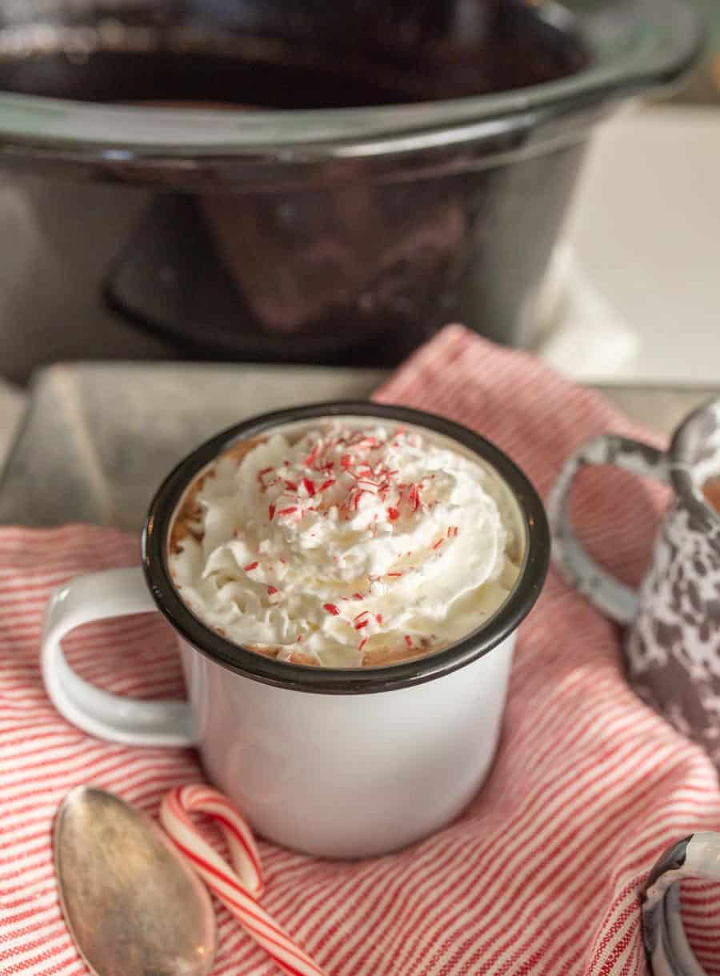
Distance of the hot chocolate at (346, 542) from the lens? 31.1 cm
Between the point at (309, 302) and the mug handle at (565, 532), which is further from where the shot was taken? the point at (309, 302)
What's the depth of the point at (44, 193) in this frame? 45.0 cm
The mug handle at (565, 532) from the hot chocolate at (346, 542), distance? 9.5 cm
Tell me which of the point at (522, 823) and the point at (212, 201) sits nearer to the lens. the point at (522, 823)
